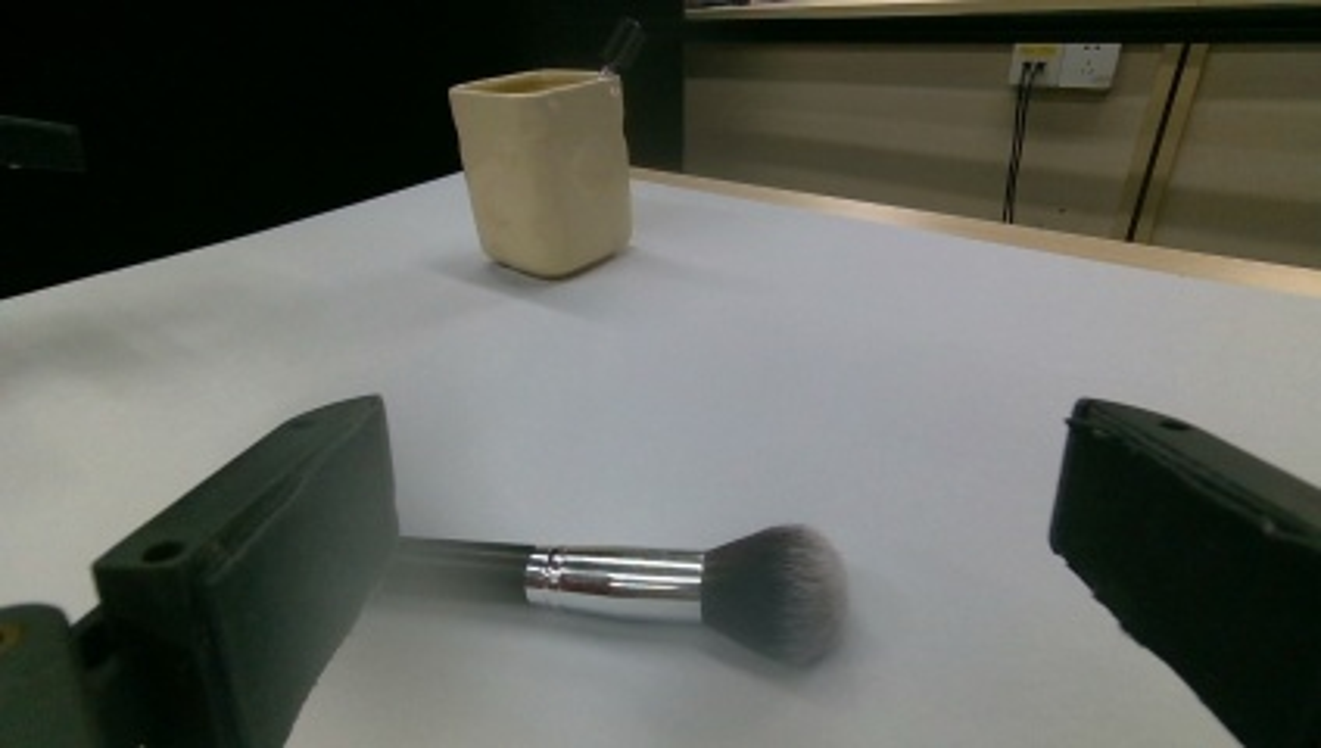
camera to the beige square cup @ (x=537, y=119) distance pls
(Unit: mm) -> 364mm
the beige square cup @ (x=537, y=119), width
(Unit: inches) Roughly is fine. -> 4in
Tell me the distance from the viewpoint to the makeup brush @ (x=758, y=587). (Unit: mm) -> 173mm
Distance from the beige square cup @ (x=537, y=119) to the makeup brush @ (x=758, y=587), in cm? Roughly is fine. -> 28cm
